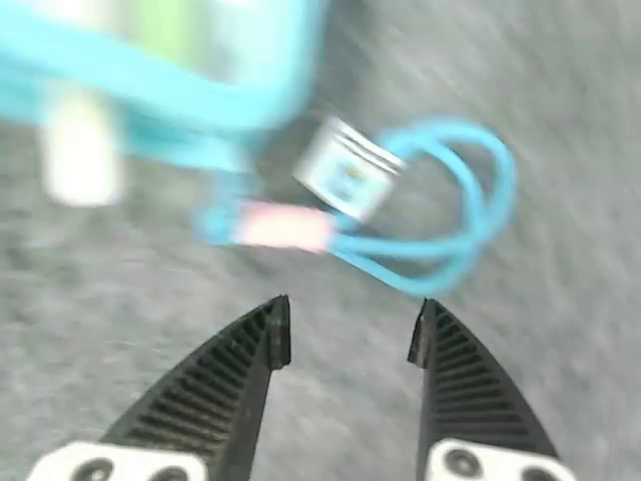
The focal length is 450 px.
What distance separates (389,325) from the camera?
191mm

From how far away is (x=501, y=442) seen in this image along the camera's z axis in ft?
0.263

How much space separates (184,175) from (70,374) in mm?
89

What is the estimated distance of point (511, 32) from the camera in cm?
18.0

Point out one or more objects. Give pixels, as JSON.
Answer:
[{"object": "blue pull cord", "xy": [470, 235]}]

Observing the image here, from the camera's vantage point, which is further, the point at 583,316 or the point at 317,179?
the point at 583,316

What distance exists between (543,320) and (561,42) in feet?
0.381

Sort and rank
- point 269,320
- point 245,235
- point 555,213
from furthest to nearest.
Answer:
point 555,213 > point 245,235 > point 269,320

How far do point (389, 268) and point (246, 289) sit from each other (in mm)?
59

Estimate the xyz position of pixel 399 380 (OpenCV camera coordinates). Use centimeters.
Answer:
(2.9, 6.0, 19.4)

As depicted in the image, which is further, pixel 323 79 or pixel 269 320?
pixel 323 79

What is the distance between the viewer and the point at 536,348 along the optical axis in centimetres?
20.0

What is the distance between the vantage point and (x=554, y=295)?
19.8 centimetres

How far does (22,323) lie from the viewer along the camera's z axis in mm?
170

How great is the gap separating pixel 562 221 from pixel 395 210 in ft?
0.242

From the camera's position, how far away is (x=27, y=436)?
0.176 m

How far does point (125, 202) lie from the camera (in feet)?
0.557

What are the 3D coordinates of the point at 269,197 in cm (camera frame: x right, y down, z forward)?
(-2.4, -1.7, 17.7)
